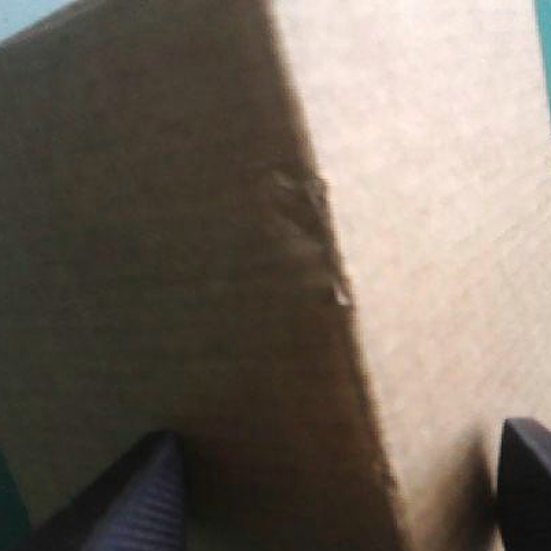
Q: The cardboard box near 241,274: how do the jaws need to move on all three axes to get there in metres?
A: Left: 0.015 meters, up: 0.040 meters, back: 0.007 meters.
